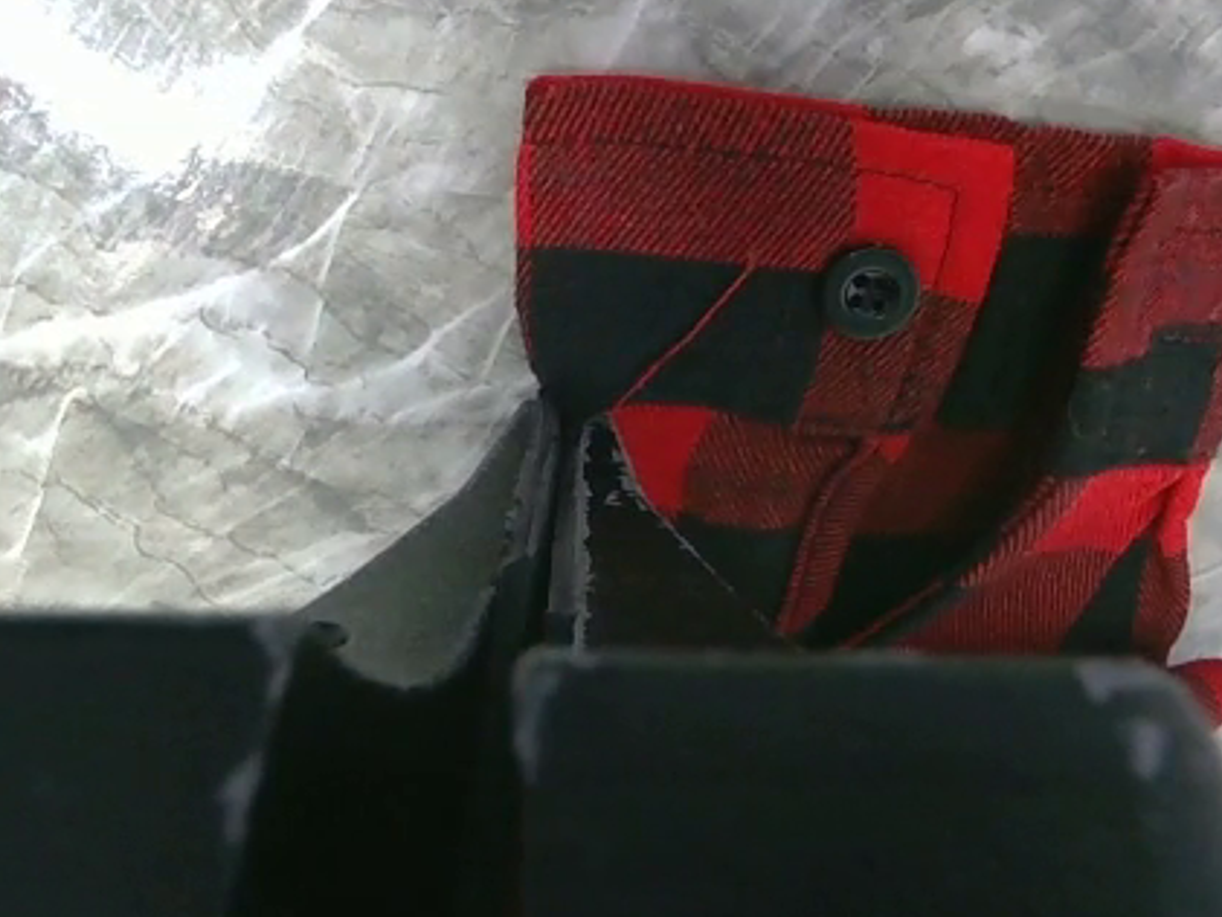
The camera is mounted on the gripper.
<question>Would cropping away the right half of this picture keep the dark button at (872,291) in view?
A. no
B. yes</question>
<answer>A</answer>
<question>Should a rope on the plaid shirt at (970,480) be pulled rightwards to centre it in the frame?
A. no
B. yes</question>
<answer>A</answer>
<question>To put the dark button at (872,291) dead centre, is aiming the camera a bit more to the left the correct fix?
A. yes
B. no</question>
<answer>B</answer>
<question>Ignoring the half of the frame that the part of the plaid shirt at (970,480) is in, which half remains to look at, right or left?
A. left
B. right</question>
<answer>A</answer>
